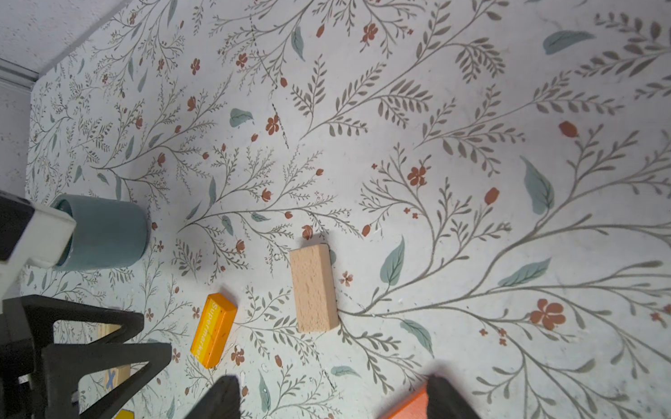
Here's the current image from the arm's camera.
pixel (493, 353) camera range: 18 centimetres
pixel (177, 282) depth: 33 centimetres
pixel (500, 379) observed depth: 17 centimetres
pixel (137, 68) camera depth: 41 centimetres
